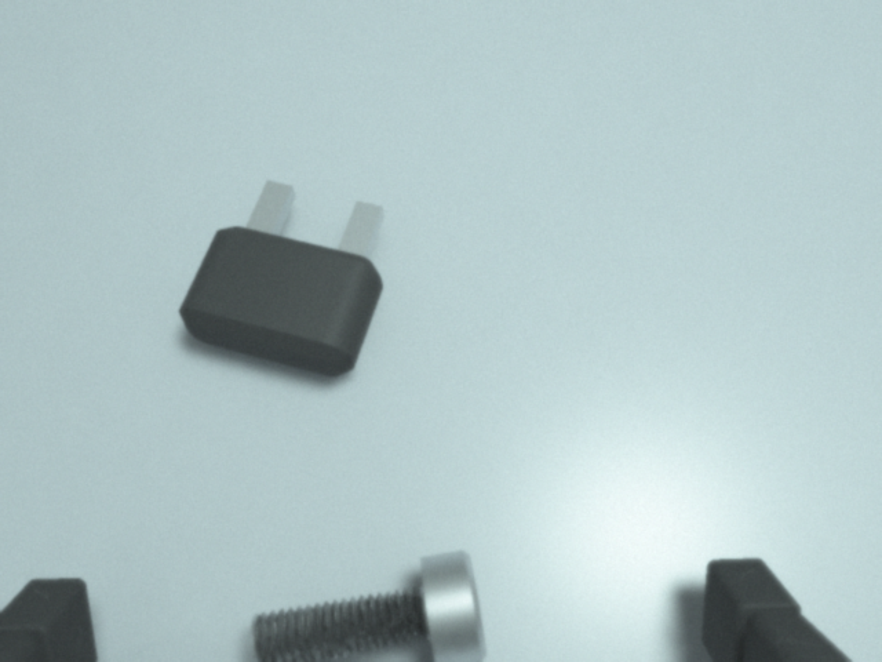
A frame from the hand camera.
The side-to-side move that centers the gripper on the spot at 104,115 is 8 centimeters to the left.
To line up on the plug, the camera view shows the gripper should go up.
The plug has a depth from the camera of 15 centimeters.
